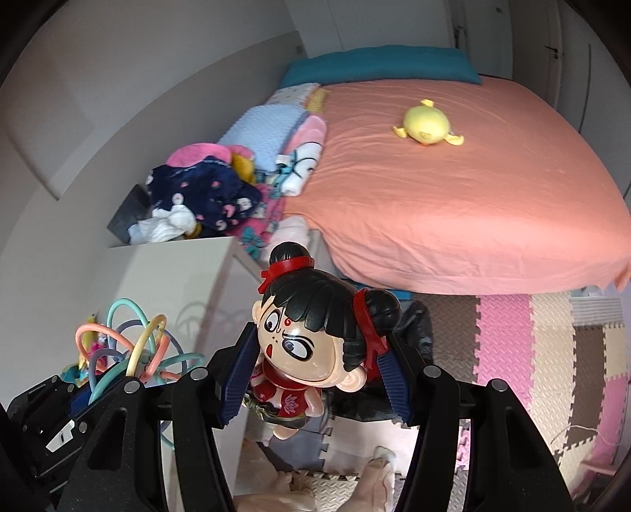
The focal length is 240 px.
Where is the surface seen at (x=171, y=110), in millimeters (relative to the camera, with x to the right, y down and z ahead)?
(-527, -568, 628)

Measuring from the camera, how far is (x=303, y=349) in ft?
0.282

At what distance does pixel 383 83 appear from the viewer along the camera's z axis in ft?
3.802

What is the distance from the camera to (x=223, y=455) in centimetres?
27.6

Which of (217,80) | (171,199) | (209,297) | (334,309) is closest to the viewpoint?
(334,309)

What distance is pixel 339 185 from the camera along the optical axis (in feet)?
2.373

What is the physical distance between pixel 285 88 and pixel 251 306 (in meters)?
1.458

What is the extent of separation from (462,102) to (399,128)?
52.8 cm

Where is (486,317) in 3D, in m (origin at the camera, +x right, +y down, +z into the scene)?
(0.695, 0.211, 0.785)

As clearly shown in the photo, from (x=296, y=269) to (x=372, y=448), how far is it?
908 millimetres

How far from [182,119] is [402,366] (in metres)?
1.004

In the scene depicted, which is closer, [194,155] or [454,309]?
[194,155]

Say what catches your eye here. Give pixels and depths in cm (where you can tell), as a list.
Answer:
- yellow plush (426, 126): 67.1 cm
- foam mat floor (532, 346)
- pink bed (454, 177): 63.1 cm
- black bag (414, 315): 68.7 cm
- doll (312, 342): 8.6 cm

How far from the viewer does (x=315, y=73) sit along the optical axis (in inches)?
49.14

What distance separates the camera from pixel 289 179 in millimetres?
709

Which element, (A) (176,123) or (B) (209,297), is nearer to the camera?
(B) (209,297)

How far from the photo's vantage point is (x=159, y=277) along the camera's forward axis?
1.115 ft

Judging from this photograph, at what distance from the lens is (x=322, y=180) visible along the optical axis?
29.64 inches
